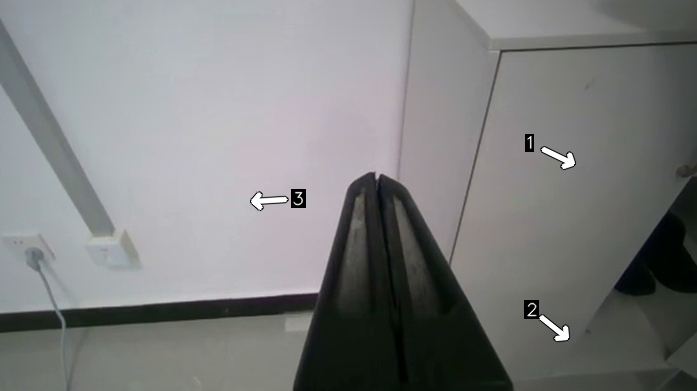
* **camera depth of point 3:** 85.3 centimeters.
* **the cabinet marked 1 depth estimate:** 44.5 centimeters.
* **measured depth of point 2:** 72.9 centimeters.
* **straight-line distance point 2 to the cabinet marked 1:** 42.9 centimeters.
